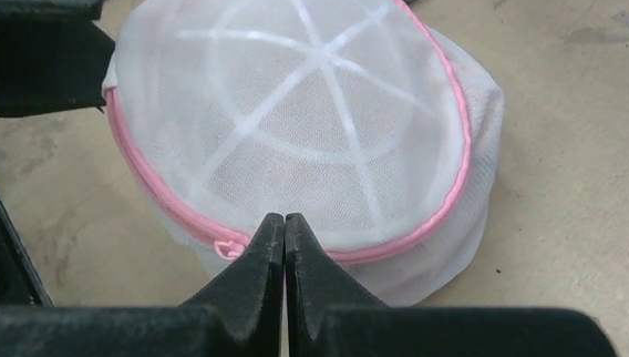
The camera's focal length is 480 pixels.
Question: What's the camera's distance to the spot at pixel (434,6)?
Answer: about 352 mm

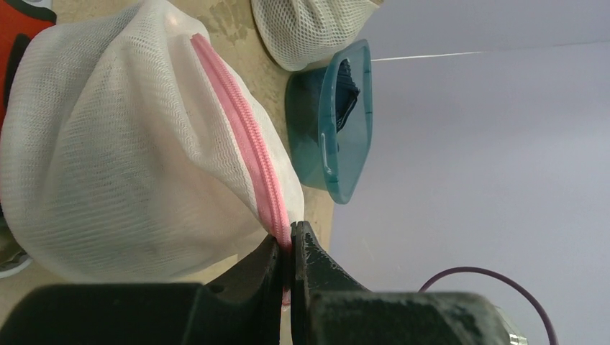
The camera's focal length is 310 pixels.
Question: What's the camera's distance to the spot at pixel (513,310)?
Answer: about 646 mm

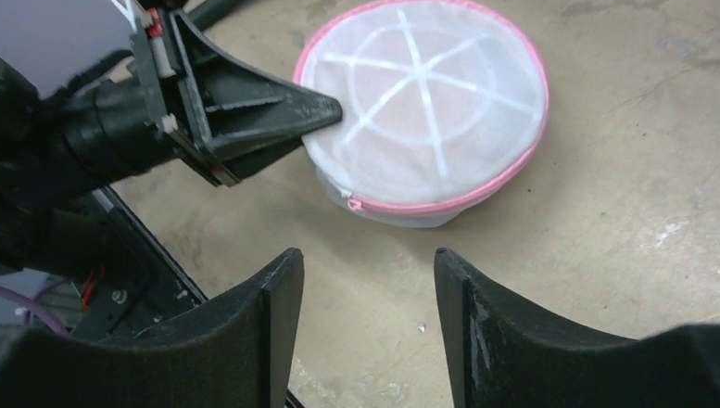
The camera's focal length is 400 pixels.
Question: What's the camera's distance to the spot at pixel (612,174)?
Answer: about 258 mm

